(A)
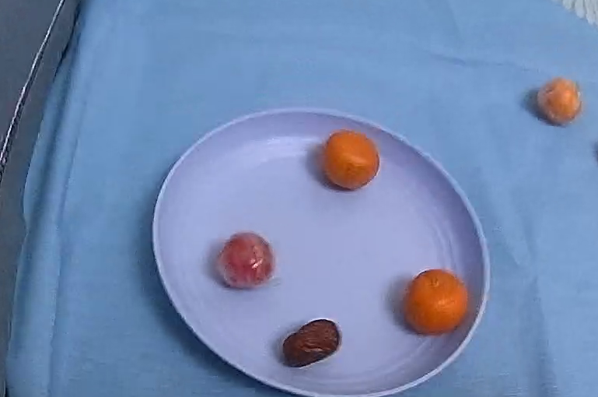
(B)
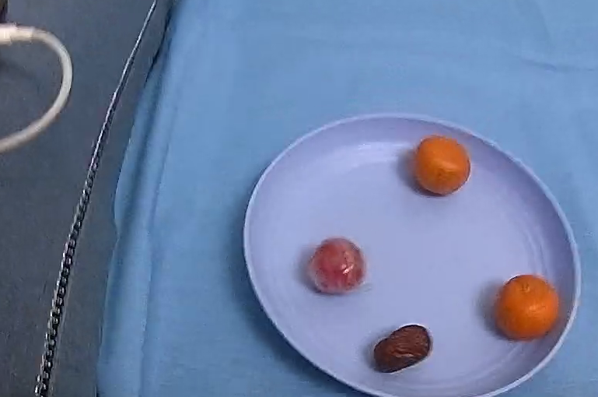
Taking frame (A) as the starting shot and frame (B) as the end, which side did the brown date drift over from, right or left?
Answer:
Left
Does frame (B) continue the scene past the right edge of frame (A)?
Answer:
No
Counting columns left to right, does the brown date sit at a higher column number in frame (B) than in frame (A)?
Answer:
Yes
